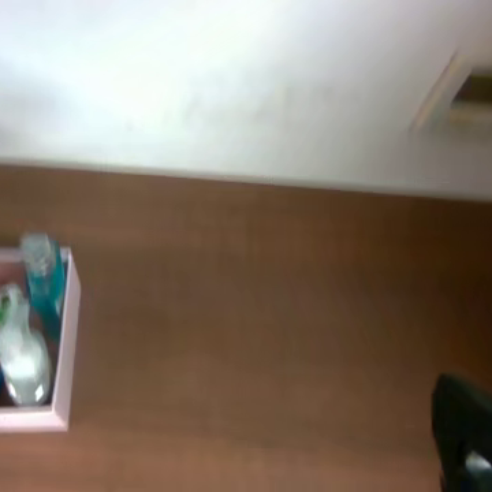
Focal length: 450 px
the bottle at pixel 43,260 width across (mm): 40
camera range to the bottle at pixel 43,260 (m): 0.45
